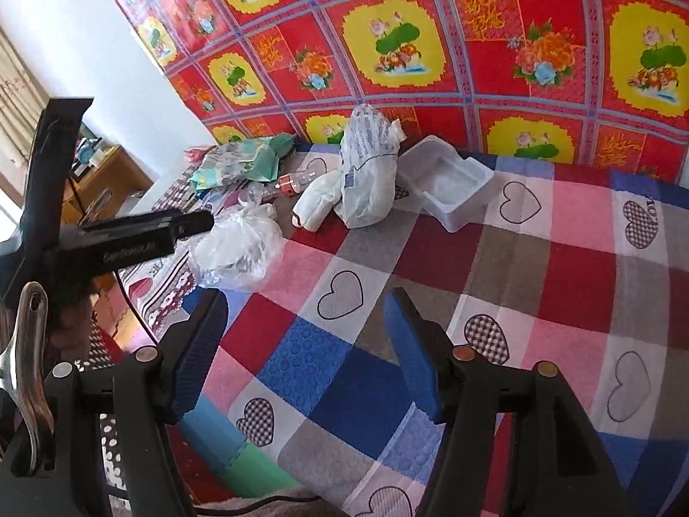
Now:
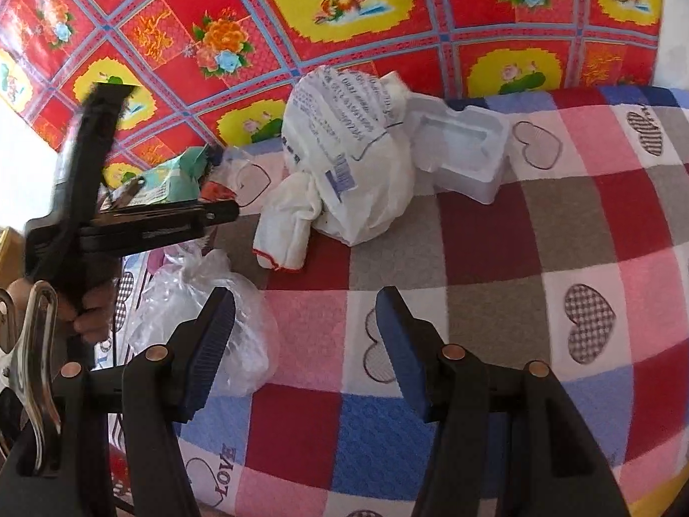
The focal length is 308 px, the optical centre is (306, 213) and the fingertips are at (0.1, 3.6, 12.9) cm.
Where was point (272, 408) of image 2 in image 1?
[252, 310]
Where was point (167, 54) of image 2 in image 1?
[277, 65]
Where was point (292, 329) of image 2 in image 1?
[291, 267]
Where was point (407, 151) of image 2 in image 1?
[390, 175]
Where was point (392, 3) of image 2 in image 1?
[428, 66]
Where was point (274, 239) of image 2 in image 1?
[304, 208]
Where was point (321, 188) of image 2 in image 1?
[342, 184]
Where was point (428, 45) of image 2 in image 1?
[455, 103]
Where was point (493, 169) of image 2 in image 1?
[456, 206]
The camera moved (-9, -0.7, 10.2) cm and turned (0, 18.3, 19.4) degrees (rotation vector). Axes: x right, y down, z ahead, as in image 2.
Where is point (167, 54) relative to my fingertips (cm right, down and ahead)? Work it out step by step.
Same point in image 1: (277, 65)
Lens distortion: too large to triangulate
Depth ≈ 25.1 cm
Right of the camera ≈ -13.7 cm
Down from the camera ≈ -15.6 cm
From the fingertips = (right, down, depth) - fingertips = (-13.7, -15.6, 25.1) - (0.1, 3.6, 12.9) = (-13.8, -19.2, 12.2) cm
Is that point where the fingertips would close? no
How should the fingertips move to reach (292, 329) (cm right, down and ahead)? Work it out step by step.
Same point in image 1: (291, 267)
Lens distortion: small
With the camera's turn undone = (291, 267) rotated by (0, -18.3, -19.4) degrees = (210, 289)
Parallax in x = 210 - 292 = -82 px
Pixels from centre = 210 - 306 = -96 px
Depth = (focal length * move right - pixels from centre * move ahead) / parallax = (308 * (-9) - (-96) * 10.2) / (-82) = (-2772 - (-979.2)) / (-82) = -1792.8 / (-82) = 21.9 cm
Right of the camera ≈ -1.1 cm
Down from the camera ≈ 8.7 cm
From the fingertips = (right, down, depth) - fingertips = (-1.1, 8.7, 21.9) - (0.1, 3.6, 12.9) = (-1.2, 5.1, 9.0) cm
Is that point where the fingertips would close? no
